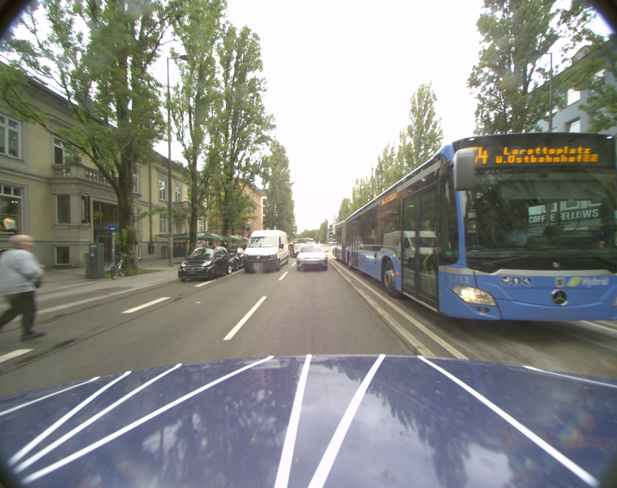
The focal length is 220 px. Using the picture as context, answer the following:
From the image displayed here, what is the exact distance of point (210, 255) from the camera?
11.3 meters

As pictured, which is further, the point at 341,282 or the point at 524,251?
the point at 341,282

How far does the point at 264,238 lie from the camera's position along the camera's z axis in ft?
43.2

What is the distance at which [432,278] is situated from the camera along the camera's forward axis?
342cm

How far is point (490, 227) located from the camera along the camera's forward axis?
4.53m

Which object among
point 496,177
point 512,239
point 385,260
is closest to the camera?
point 496,177

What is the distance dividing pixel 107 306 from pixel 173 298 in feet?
5.33

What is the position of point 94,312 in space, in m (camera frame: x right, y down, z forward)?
(-5.67, 1.74, 5.71)

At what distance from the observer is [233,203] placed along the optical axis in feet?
73.3

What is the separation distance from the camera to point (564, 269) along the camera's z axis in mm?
3083

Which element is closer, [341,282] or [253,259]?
[341,282]

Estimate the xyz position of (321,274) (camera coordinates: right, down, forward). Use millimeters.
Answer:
(630, 1502, 11738)

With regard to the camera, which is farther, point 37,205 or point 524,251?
point 37,205

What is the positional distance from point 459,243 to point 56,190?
21520mm

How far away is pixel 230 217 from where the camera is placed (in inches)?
912

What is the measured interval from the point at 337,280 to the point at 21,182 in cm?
1832

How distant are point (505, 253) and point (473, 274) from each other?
1658 mm

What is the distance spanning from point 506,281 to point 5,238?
21.7 metres

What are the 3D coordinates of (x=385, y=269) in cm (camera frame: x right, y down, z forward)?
(205, 62, 585)

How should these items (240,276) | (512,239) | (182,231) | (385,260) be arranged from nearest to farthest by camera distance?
(512,239) < (385,260) < (240,276) < (182,231)

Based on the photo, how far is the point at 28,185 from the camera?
1248 centimetres

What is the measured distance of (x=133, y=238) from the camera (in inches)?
457

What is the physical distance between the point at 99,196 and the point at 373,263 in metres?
18.6
